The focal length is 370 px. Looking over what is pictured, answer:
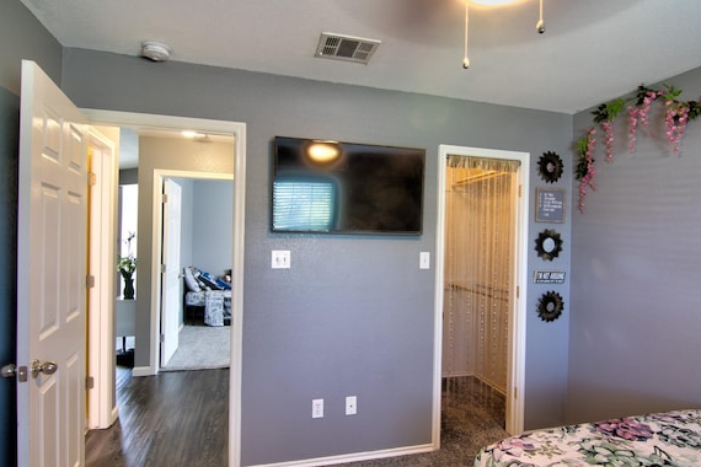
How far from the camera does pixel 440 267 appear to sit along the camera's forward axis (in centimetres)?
244

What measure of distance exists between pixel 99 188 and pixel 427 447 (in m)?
2.90

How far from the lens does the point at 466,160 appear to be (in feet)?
8.48

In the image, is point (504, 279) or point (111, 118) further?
point (504, 279)

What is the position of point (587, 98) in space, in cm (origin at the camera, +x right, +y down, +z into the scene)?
(158, -89, 240)

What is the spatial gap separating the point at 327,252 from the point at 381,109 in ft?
3.22

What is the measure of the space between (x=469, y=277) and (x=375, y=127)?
163 centimetres

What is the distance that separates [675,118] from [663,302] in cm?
104

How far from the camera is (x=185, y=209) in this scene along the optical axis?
6383 mm

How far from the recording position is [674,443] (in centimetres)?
139

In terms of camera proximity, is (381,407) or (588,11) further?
(381,407)

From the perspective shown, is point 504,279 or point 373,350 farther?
point 504,279

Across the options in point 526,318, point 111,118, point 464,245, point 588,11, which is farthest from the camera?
point 464,245

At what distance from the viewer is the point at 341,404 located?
7.55 ft

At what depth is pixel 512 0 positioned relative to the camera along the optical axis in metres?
1.15

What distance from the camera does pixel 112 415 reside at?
2746 mm

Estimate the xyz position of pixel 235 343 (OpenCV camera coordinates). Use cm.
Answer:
(-68, 65, 217)

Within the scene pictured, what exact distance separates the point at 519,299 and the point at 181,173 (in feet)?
10.9

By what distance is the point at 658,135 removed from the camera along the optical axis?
2091mm

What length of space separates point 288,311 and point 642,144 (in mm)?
2380

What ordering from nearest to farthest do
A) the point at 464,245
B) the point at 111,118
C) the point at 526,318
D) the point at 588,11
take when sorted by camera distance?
the point at 588,11 → the point at 111,118 → the point at 526,318 → the point at 464,245

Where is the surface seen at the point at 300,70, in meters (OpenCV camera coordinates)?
(-0.29, -0.95, 2.16)

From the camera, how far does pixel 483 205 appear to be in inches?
121
